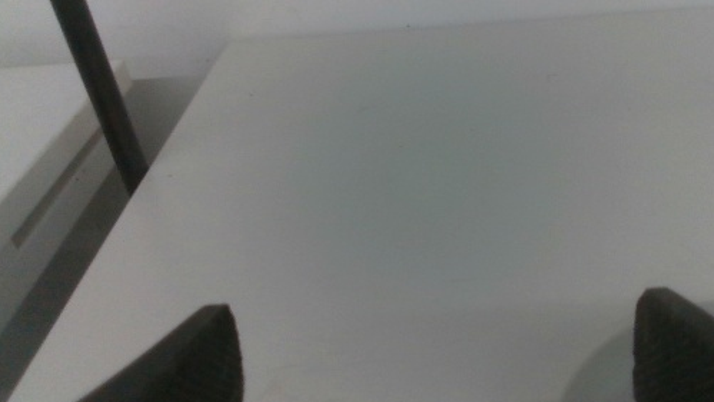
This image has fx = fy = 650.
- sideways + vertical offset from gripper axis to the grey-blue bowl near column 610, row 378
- right 72 mm and down 104 mm
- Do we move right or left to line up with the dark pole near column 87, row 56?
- left
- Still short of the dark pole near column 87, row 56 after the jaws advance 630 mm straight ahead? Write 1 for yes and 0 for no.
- 0
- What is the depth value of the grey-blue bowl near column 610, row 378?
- roughly 266 mm
